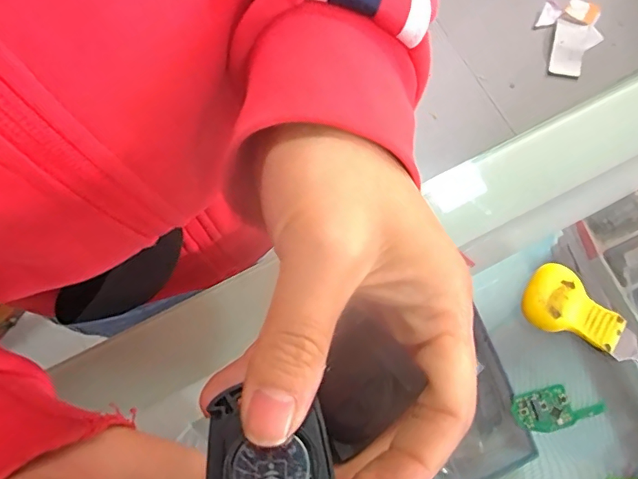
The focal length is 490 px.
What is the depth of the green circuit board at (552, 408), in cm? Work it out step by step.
Opposite edges: (520, 427), (603, 402)
True span: about 4.7 cm
Span in the image = sqrt((603 - 520)^2 + (427 - 402)^2) = 87 px
Distance = focal length * true span / span in the image = 490 * 4.7 / 87 = 26.5 cm
